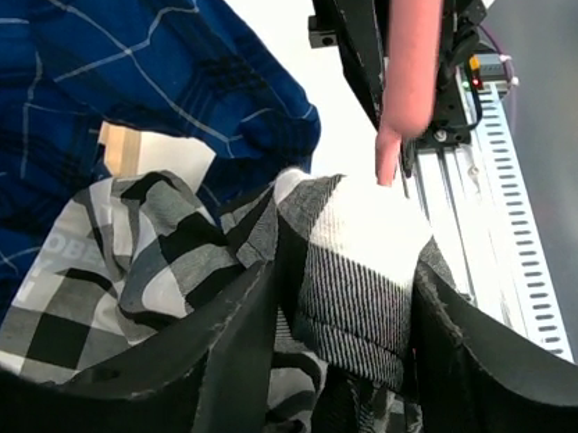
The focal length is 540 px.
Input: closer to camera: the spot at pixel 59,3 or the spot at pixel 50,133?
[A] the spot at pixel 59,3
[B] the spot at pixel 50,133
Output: [A]
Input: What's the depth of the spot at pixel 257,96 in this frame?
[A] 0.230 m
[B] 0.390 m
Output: [B]
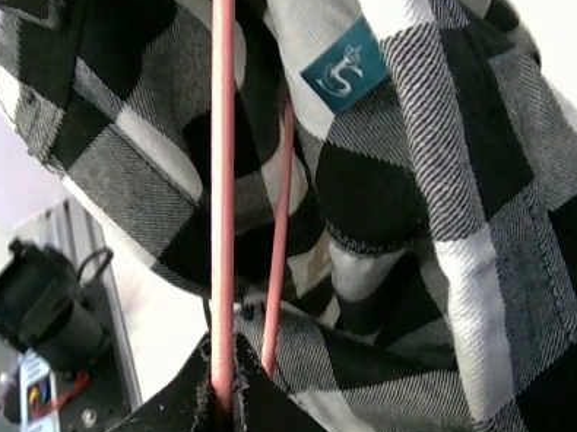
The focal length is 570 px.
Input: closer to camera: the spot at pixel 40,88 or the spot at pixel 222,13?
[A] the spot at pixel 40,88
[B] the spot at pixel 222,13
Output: [B]
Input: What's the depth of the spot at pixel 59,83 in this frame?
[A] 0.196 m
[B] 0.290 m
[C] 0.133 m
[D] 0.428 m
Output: [C]
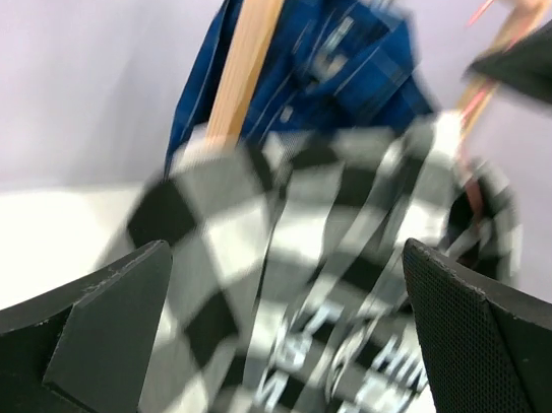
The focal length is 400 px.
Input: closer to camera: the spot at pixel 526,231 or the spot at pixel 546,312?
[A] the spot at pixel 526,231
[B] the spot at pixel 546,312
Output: [B]
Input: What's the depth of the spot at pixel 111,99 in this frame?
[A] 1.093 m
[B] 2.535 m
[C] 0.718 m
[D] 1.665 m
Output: [C]
